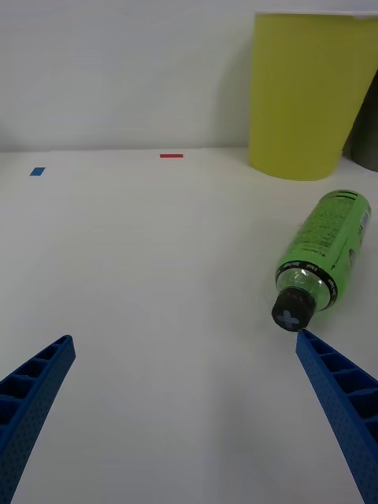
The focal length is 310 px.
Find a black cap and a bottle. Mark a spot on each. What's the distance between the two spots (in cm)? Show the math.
Black cap: at (291, 309), depth ≈ 24.6 cm
Bottle: at (319, 263), depth ≈ 26.1 cm
Gap in the image plane ≈ 4.6 cm
Depth gap = 26.1 - 24.6 = 1.5 cm
Straight-line distance = √(gap in the image plane² + depth gap²) = √(4.6² + 1.5²) = 4.8 cm
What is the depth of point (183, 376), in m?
0.242
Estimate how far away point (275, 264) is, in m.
0.348
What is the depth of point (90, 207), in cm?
44.8
